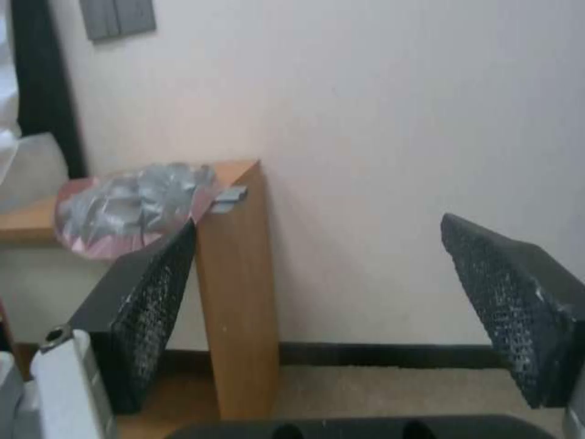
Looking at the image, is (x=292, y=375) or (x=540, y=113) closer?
(x=540, y=113)

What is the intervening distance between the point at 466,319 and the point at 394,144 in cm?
39.6

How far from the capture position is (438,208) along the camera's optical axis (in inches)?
27.32

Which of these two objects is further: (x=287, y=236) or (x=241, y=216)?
(x=287, y=236)

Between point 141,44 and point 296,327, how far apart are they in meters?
0.66

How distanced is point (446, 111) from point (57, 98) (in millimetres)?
910

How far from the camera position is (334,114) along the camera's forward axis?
670 millimetres

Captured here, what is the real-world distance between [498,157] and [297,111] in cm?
45.4

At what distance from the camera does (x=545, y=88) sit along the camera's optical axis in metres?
0.60

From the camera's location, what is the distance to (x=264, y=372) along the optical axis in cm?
69.4

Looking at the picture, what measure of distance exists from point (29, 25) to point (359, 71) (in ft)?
2.44

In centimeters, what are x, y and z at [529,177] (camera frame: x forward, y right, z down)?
(65.1, 52.8, -6.7)

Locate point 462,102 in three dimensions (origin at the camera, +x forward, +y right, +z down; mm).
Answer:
(630, 364, -186)

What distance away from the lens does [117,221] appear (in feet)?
1.26

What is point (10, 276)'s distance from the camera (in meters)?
0.48

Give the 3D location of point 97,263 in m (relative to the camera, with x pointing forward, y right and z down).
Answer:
(0.450, -0.301, 0.053)

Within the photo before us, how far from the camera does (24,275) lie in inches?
18.78

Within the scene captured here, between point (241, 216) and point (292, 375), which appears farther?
point (292, 375)

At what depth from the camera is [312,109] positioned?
0.67m

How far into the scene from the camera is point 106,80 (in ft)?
2.35

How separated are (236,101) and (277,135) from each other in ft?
0.36
